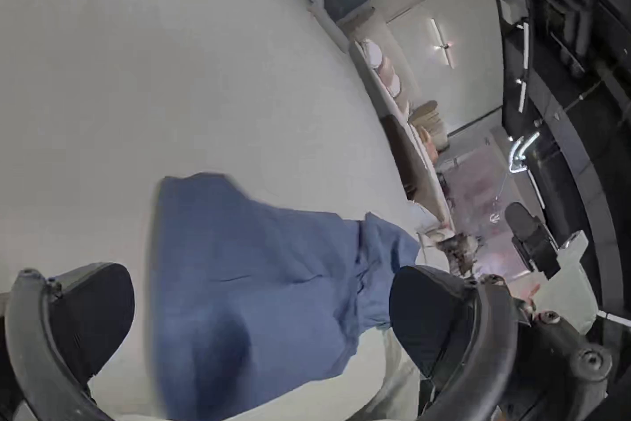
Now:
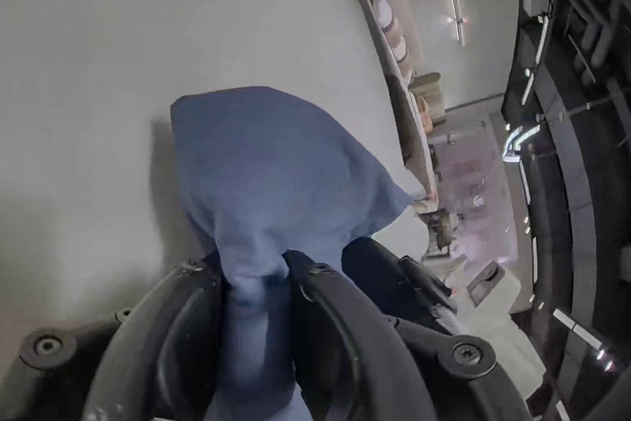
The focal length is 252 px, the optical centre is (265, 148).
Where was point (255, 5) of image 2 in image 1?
[287, 112]
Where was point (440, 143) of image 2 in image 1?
[448, 169]
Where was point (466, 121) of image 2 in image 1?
[469, 141]
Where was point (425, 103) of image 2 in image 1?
[426, 132]
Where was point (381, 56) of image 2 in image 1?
[376, 99]
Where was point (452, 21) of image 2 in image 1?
[439, 48]
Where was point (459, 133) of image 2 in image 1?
[465, 155]
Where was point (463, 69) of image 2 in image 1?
[457, 92]
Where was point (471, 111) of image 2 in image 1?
[473, 131]
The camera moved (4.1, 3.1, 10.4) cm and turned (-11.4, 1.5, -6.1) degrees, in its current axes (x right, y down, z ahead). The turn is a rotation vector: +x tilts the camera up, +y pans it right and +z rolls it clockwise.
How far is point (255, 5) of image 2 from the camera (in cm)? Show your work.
Match in image 1: (287, 112)
Lens distortion: too large to triangulate
Depth by eye ≈ 23.3 cm
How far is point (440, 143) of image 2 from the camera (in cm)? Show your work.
Match in image 1: (448, 169)
Lens distortion: too large to triangulate
Depth by eye ≈ 615.9 cm
